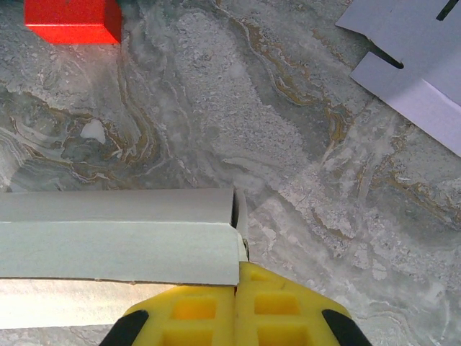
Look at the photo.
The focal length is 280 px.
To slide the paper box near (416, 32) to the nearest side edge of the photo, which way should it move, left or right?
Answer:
Right
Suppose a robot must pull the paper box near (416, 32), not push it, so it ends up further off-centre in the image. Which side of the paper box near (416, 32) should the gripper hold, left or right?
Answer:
Right
